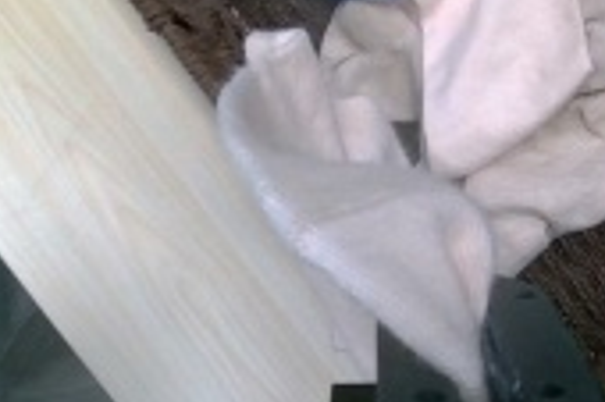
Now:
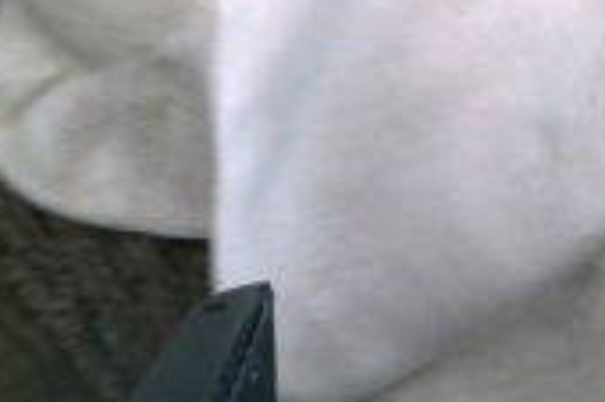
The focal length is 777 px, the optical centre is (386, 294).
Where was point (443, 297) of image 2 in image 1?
[504, 128]
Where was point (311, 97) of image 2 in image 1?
[461, 59]
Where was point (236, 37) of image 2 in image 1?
[432, 39]
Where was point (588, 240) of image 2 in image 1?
[554, 110]
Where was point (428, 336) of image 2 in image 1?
[498, 144]
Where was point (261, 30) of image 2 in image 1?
[442, 37]
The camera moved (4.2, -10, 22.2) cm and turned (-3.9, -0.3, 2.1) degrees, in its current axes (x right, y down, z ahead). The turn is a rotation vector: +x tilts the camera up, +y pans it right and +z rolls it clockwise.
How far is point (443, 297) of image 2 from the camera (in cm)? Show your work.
Same point in image 1: (504, 128)
Lens distortion: small
With the camera's turn undone = (504, 128) rotated by (3.9, 0.3, -2.1) degrees = (503, 67)
Shift in y = 67 - 297 = -230 px
Pixels from centre = 67 - 294 = -227 px
Depth = (focal length * move down - pixels from centre * move ahead) / shift = (777 * (-10) - (-227) * 22.2) / (-230) = (-7770 - (-5039.4)) / (-230) = -2730.6 / (-230) = 11.9 cm
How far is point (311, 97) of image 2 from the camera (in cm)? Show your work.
Same point in image 1: (461, 59)
Lens distortion: small
With the camera's turn undone = (461, 59) rotated by (3.9, 0.3, -2.1) degrees = (457, -3)
Shift in x = 457 - 311 = 146 px
Pixels from centre = 457 - 386 = 71 px
Depth = (focal length * move right - pixels from centre * move ahead) / shift = (777 * 4.2 - 71 * 22.2) / 146 = (3263.4 - 1576.2) / 146 = 1687.2 / 146 = 11.6 cm
